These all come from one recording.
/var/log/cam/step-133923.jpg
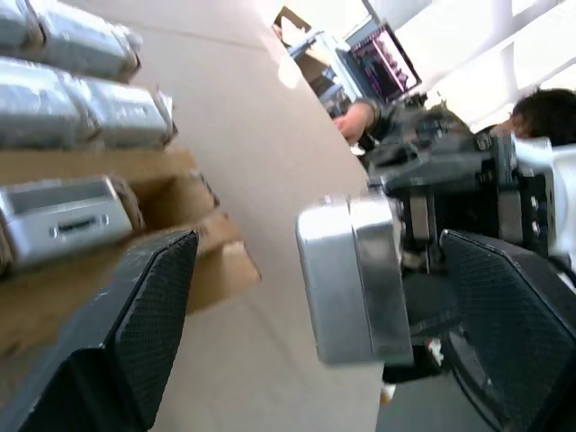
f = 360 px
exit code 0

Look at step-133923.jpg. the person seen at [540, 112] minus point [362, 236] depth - 83 cm
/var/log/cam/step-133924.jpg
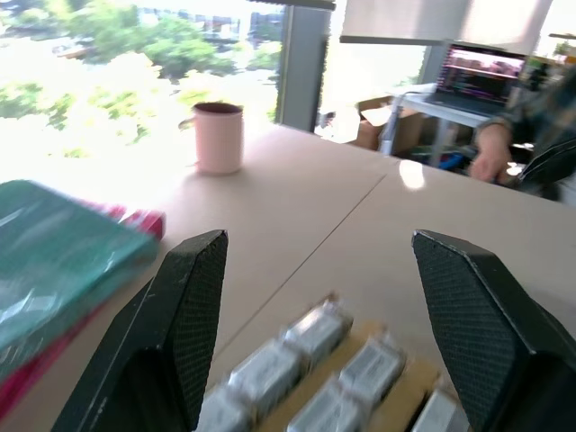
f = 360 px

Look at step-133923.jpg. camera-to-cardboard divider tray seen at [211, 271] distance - 19 cm
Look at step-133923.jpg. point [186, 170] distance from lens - 20 cm
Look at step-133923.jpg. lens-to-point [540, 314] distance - 6 cm
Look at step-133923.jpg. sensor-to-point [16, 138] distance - 13 cm
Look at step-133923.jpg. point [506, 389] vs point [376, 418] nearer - Point [506, 389]
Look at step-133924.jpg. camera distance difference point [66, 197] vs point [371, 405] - 14 cm
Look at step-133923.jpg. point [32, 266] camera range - 11 cm
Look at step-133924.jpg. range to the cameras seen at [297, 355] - 22 cm
